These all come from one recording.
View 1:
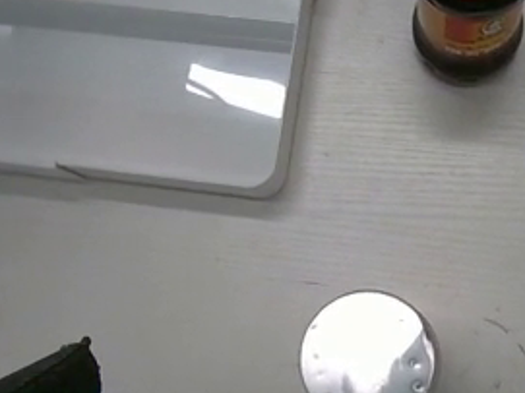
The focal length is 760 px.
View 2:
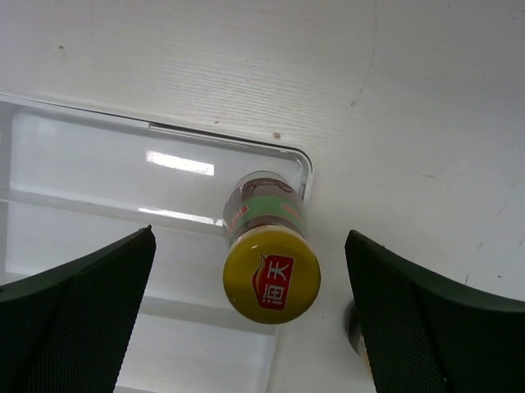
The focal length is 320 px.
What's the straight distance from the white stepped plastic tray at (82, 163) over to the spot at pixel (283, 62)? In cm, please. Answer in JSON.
{"answer_cm": 20.2}

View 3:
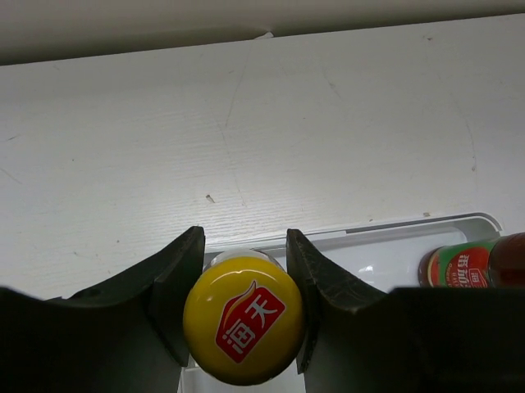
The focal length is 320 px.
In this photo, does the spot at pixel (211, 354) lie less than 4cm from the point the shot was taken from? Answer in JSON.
{"answer": false}

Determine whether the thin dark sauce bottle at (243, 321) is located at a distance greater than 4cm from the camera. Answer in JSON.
{"answer": true}

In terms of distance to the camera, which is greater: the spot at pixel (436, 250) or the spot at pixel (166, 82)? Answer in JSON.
{"answer": "spot at pixel (166, 82)"}

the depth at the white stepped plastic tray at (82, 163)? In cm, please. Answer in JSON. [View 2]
{"answer_cm": 28.9}

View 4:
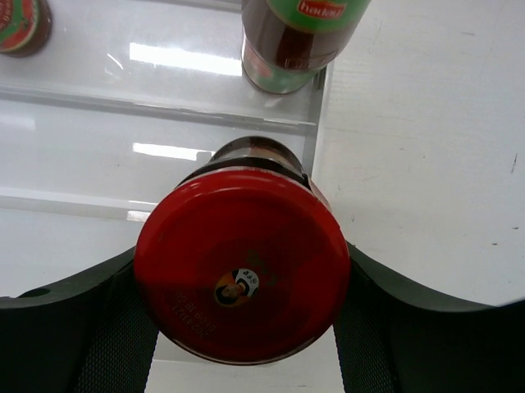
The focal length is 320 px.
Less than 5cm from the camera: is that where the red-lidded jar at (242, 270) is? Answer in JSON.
{"answer": false}

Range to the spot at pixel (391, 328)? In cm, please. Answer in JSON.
{"answer_cm": 7.2}

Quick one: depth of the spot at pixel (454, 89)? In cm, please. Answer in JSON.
{"answer_cm": 24.9}

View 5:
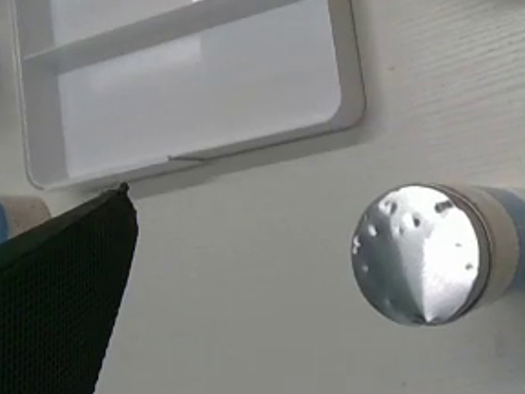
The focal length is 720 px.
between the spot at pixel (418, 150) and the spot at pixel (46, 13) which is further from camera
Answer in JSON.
{"answer": "spot at pixel (46, 13)"}

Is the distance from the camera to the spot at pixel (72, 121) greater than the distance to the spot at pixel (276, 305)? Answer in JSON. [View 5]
{"answer": true}

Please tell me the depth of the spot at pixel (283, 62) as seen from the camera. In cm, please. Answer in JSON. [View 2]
{"answer_cm": 28.2}

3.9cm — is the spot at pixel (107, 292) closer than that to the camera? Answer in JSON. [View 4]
{"answer": false}

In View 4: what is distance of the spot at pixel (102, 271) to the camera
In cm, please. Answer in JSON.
{"answer_cm": 9.4}

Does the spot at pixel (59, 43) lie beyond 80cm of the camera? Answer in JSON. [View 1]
{"answer": false}

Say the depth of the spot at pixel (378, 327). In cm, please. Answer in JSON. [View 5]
{"answer_cm": 45.7}

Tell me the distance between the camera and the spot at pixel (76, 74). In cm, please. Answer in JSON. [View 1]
{"answer_cm": 52.1}

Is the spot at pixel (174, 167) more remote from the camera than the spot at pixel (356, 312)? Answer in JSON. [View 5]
{"answer": true}

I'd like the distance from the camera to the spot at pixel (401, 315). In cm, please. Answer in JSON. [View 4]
{"answer_cm": 6.7}

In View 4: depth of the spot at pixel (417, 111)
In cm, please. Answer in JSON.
{"answer_cm": 25.1}

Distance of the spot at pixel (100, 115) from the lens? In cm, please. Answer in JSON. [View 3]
{"answer_cm": 31.2}

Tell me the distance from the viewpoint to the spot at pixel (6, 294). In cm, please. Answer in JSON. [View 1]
{"answer_cm": 50.9}

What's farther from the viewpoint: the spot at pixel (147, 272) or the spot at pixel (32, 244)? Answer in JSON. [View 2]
{"answer": "spot at pixel (32, 244)"}

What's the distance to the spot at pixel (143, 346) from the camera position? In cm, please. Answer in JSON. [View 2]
{"answer_cm": 31.6}

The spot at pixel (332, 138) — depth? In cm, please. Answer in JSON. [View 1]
{"answer_cm": 48.1}

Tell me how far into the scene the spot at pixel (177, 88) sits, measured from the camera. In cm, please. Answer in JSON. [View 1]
{"answer_cm": 50.5}

